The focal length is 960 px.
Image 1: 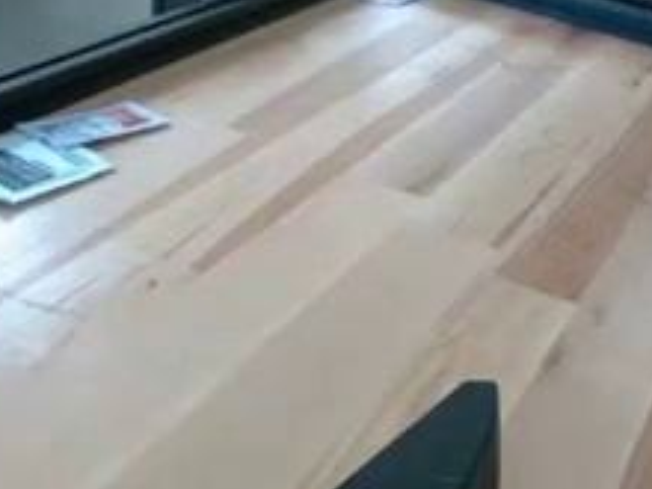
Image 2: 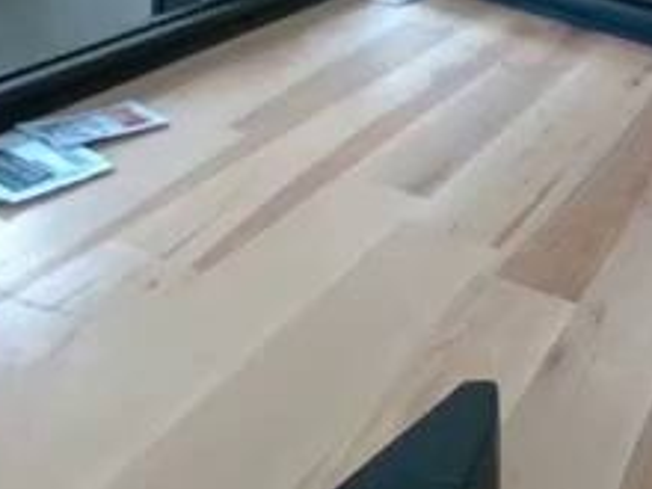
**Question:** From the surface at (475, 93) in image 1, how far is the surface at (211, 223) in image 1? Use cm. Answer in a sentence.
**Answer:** The segment joining the surface at (475, 93) in image 1 and the surface at (211, 223) in image 1 has a length of 22.3 centimetres.

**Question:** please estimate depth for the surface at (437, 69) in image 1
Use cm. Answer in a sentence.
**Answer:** The z-distance from the camera to the surface at (437, 69) in image 1 is 61.4 centimetres.

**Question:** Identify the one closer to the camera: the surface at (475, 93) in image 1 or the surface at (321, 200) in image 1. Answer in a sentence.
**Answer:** From the camera's viewpoint, the closer of the surface at (475, 93) in image 1 and the surface at (321, 200) in image 1 is the surface at (321, 200) in image 1.

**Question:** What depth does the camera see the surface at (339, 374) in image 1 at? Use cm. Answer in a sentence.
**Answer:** The range from the camera to the surface at (339, 374) in image 1 is 34.5 centimetres.

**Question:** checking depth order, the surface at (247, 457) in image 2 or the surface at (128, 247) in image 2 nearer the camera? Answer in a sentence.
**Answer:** Of the surface at (128, 247) in image 2 and the surface at (247, 457) in image 2, the one nearer the lens is the surface at (247, 457) in image 2.

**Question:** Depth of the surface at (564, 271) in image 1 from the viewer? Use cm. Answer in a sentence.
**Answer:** The surface at (564, 271) in image 1 lies at roughly 41.1 centimetres from the camera.

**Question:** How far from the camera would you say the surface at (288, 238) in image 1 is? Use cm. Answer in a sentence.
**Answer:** The surface at (288, 238) in image 1 has a depth from the camera of 42.4 centimetres.

